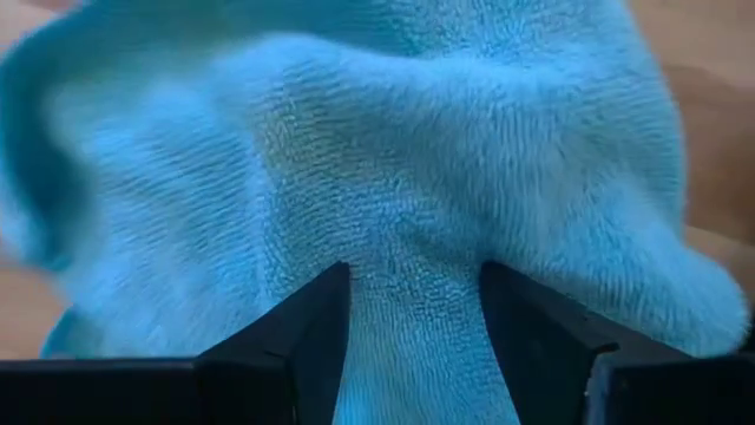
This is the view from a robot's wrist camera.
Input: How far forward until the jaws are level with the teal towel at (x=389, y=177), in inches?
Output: 0.3 in
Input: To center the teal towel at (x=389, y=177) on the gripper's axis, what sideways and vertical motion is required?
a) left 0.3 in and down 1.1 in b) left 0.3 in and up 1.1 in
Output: b) left 0.3 in and up 1.1 in
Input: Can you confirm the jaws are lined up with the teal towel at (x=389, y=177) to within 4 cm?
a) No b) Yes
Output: b) Yes
